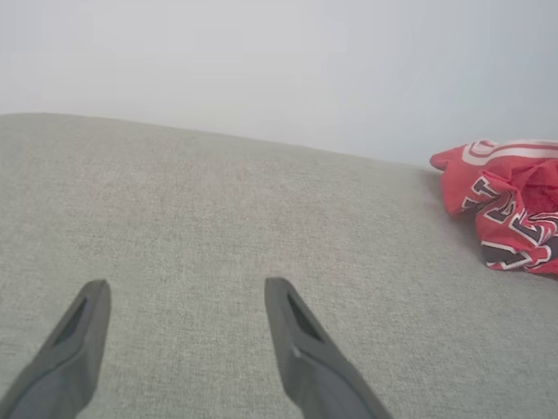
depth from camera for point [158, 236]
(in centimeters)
28.4 cm

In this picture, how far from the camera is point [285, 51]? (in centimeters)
62.6 cm

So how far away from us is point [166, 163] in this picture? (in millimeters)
376 mm

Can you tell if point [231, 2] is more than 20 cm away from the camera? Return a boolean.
true

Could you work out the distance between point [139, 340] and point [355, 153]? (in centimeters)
59.6 cm

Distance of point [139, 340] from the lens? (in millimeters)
214 mm

